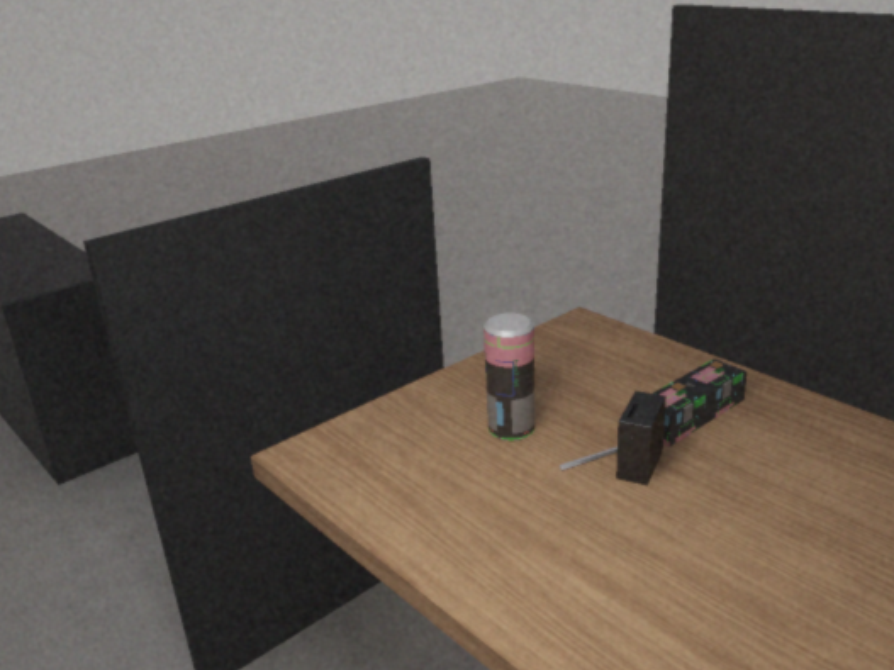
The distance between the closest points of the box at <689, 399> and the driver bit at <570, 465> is 4.0 centimeters.
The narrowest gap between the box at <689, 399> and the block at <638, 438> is 1.1 centimeters.
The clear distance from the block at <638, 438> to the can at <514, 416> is 10.7 centimeters.
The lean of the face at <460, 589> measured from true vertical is 90°.
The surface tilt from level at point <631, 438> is 90°.
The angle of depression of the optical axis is 26°.
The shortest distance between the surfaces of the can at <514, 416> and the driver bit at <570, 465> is 6.3 centimeters.
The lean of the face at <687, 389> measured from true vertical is 90°.
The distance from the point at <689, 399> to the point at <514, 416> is 19.1 centimeters.
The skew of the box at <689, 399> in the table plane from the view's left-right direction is 39°.
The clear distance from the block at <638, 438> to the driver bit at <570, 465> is 0.6 centimeters.
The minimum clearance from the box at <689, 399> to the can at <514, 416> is 11.1 centimeters.
